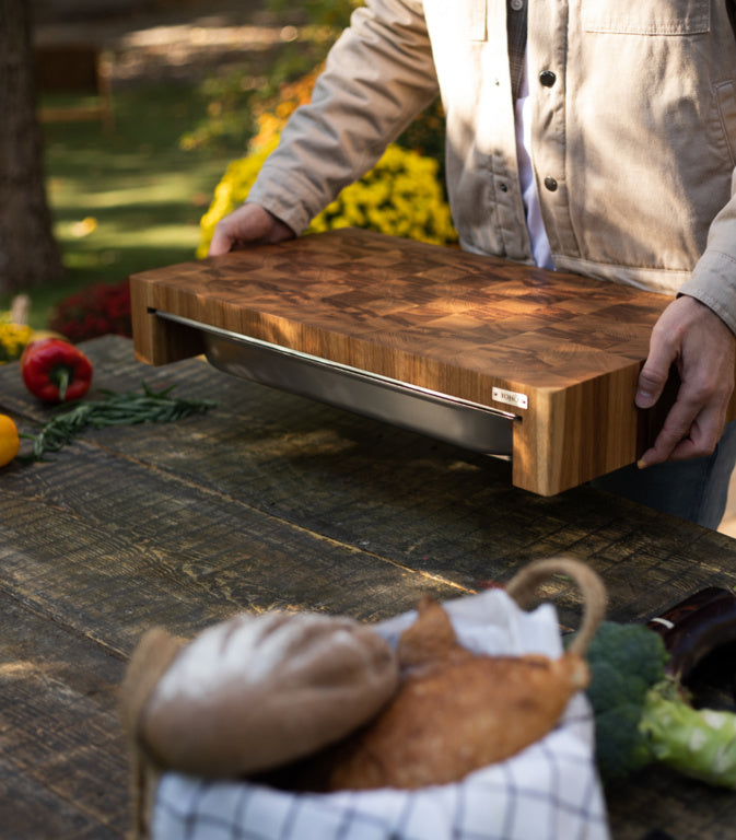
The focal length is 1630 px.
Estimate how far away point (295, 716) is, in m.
1.001
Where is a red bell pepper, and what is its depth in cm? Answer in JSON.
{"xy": [56, 370], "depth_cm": 183.6}
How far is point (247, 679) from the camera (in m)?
1.002
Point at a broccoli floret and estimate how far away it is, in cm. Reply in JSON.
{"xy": [622, 693], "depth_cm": 113.5}
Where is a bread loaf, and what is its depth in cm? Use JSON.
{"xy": [264, 692], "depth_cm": 99.8}
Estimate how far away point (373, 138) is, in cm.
184.7
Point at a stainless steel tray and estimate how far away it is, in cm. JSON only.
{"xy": [355, 389], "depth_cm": 151.1}
